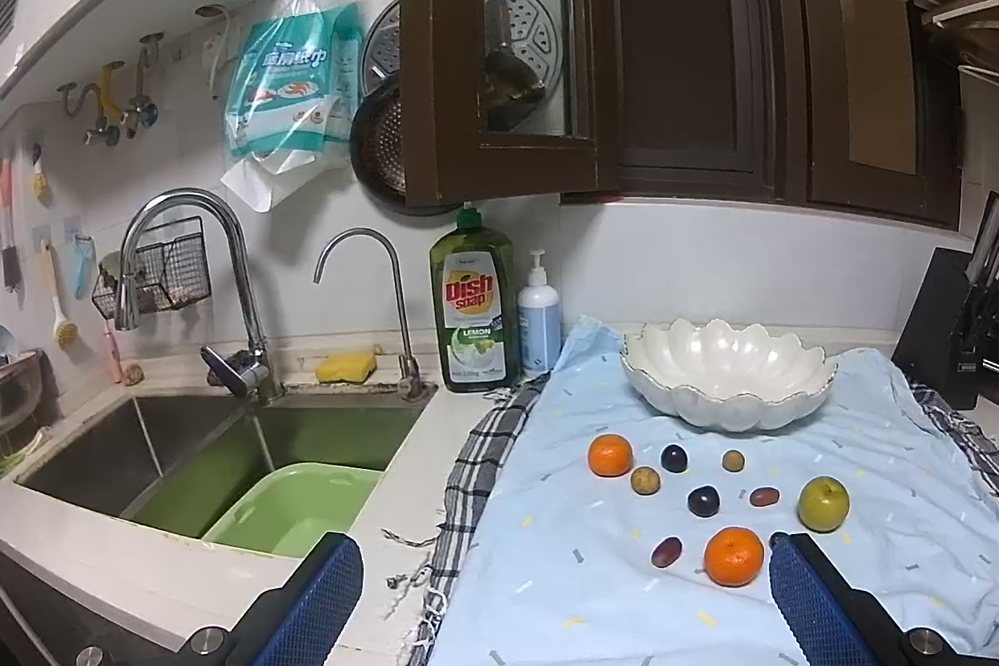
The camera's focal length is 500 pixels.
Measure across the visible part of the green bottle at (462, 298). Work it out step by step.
Physical size ≈ 10.8 cm
Endpoints: (434, 301), (514, 295)
Size in pixels = √((514 - 434)² + (301 - 295)²) = 80 px
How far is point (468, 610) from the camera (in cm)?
32.9
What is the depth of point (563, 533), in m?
0.41
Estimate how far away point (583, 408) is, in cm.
62.1
